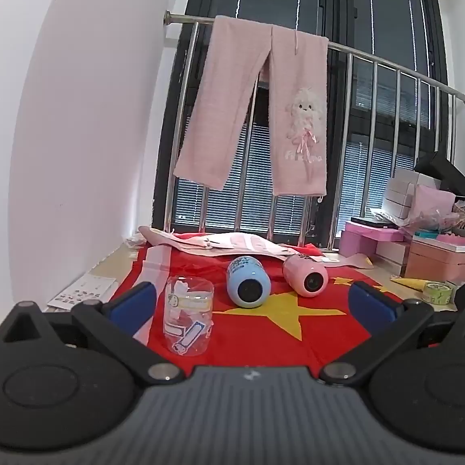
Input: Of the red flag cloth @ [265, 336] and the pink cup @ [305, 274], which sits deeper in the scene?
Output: The pink cup
